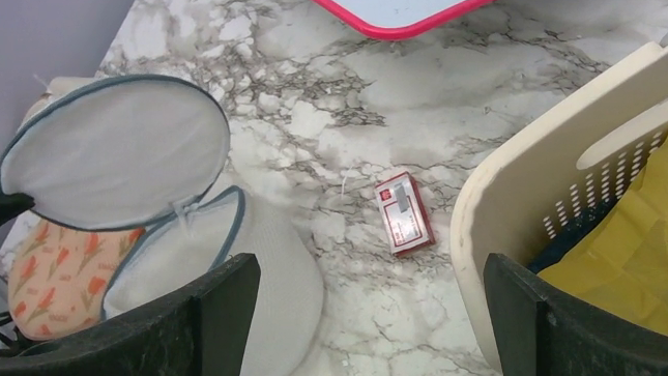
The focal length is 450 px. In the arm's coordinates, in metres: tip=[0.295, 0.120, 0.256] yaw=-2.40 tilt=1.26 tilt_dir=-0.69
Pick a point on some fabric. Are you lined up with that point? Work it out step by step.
Fabric: pixel (656, 266)
Spot straight below the gripper: (501, 323)
Offset right in the picture ≈ 0.098 m
Offset up in the picture ≈ 0.009 m
Picture right, in the arm's axes = (cos(yaw), sin(yaw)) = (cos(-2.40), sin(-2.40)) = (-0.737, -0.675)
Picture up, in the arm's axes = (-sin(yaw), cos(yaw)) = (0.675, -0.737)
Move = offset right × picture right + offset up × picture up = 0.098 × (-0.737, -0.675) + 0.009 × (0.675, -0.737) = (-0.066, -0.073) m
Target = tip + move = (0.295, 0.120) + (-0.066, -0.073) = (0.229, 0.047) m
Distance to move = √((-0.066)² + (-0.073)²) = 0.098 m
Lined up (within 0.02 m)? 0.098 ≥ 0.02, so no
